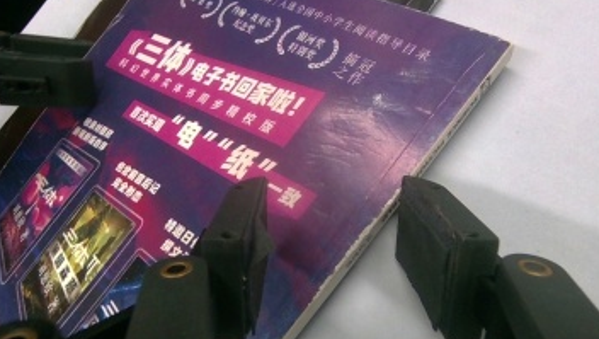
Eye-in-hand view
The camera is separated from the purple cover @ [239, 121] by 13.7 cm.
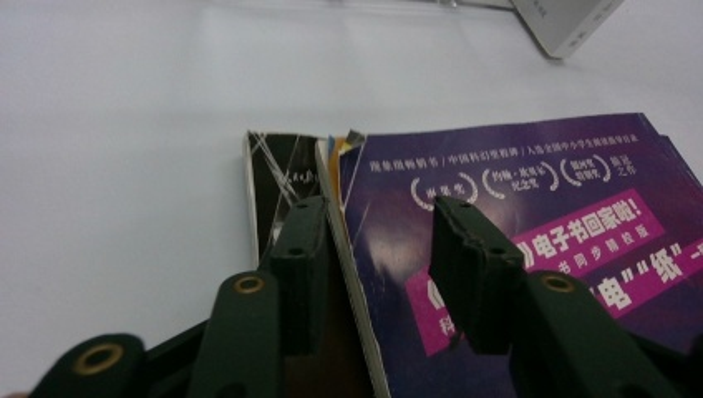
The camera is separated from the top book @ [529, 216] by 14.9 cm.
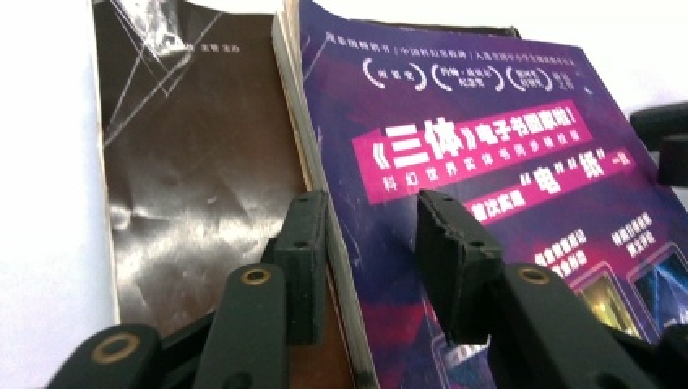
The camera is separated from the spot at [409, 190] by 11.2 cm.
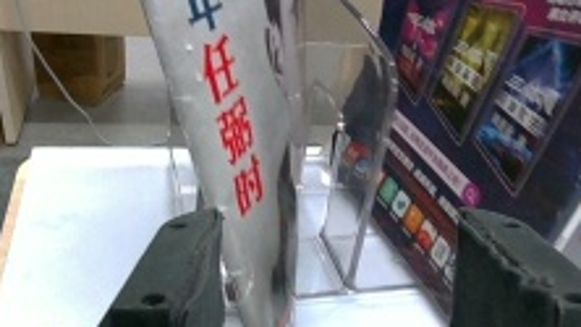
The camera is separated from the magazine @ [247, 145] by 18.3 cm.
